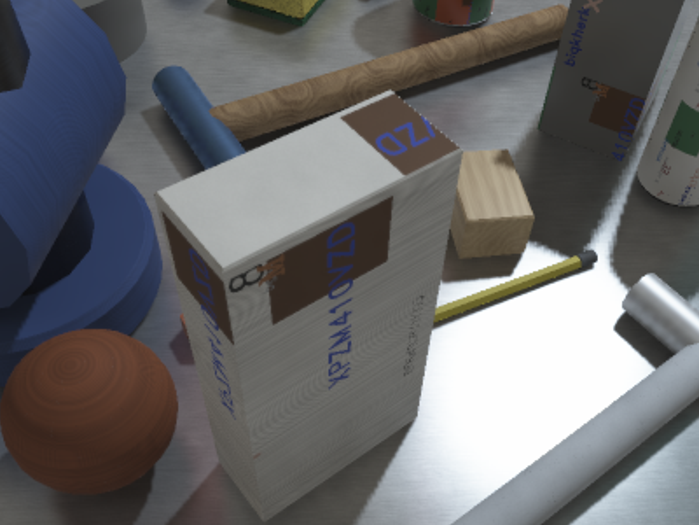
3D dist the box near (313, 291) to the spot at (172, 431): 5.2 inches
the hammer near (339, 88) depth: 21.2 inches
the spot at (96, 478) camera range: 13.0 inches
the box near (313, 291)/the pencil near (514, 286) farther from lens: the pencil
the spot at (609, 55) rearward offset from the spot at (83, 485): 6.1 inches
